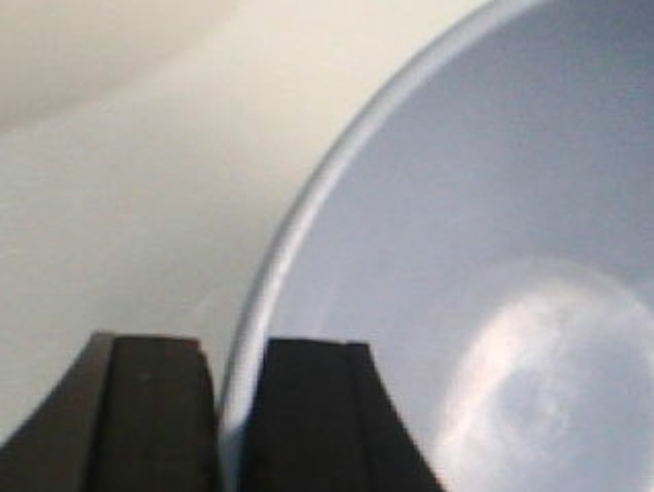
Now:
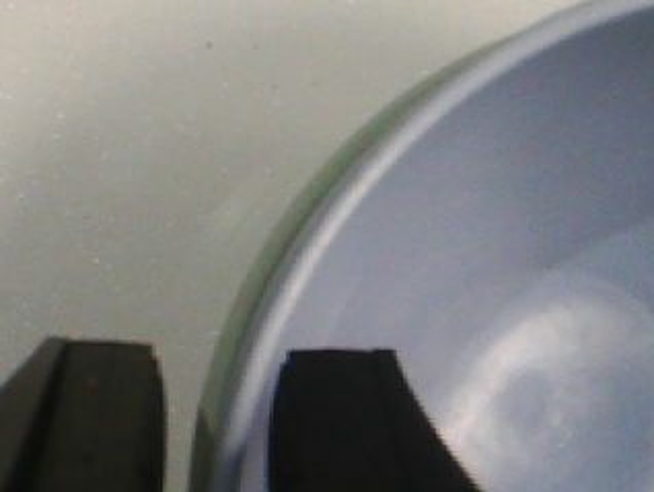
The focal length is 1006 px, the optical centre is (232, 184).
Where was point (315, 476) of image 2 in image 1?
on the gripper
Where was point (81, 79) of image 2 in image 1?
[287, 173]
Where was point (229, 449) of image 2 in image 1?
moved
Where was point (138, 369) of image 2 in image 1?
on the gripper
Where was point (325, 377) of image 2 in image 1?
on the gripper
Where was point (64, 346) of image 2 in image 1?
on the gripper
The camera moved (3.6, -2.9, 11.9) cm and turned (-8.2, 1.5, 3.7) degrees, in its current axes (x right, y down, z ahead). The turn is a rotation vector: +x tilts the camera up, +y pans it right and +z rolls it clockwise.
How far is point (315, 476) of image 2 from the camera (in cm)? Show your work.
Same point in image 1: it moves with the camera, so can't triangulate
Depth by eye ≈ 9.1 cm
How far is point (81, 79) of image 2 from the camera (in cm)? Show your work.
Same point in image 1: (287, 173)
Lens distortion: small
With the camera's turn undone = (287, 173) rotated by (8.2, -1.5, -3.7) degrees = (256, 25)
Disparity in x = 256 - 81 = 175 px
Pixels from centre = 256 - 232 = 24 px
Depth = (focal length * move right - pixels from centre * move ahead) / disparity = (1006 * 3.6 - 24 * 11.9) / 175 = (3621.6 - 285.6) / 175 = 3336 / 175 = 19.1 cm
